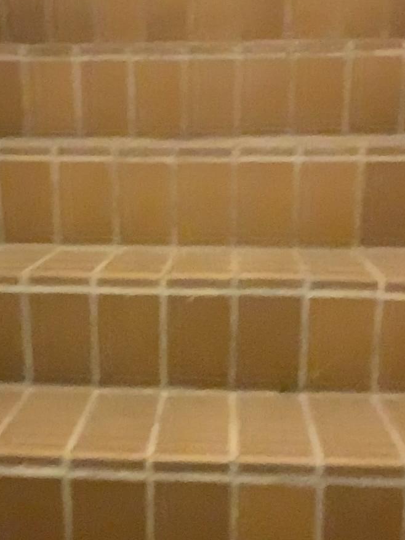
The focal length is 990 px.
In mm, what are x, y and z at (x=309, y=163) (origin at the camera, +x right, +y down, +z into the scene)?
(182, -182, 1724)

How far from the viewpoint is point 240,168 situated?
68.4 inches

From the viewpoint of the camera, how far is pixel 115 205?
177cm

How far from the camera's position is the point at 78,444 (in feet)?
4.19

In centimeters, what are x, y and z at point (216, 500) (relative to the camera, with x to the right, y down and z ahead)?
(2, 30, 126)

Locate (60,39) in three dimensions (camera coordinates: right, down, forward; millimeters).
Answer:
(-308, -498, 2147)

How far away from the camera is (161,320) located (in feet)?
4.94

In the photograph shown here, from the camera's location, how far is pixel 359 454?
1.25m

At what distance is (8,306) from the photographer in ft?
4.96

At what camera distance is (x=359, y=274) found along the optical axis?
4.96ft

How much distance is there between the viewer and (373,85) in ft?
6.47

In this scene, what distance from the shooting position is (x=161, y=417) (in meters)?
1.37
